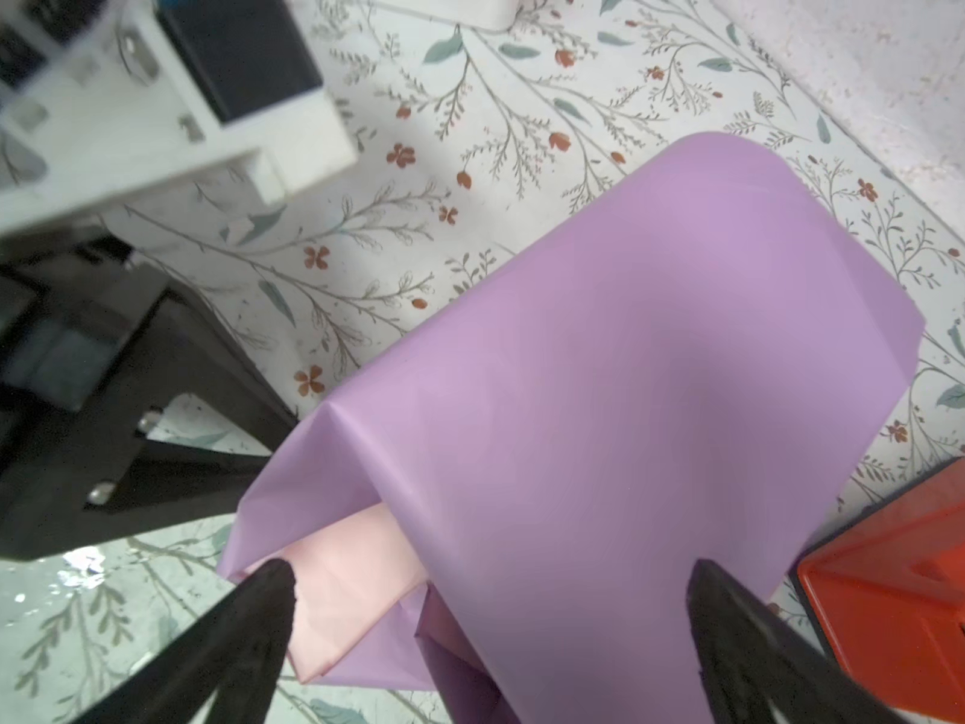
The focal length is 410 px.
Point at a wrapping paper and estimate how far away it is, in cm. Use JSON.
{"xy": [563, 481], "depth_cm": 12.5}
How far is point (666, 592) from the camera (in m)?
0.12
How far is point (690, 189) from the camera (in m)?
0.17
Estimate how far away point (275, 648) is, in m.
0.09
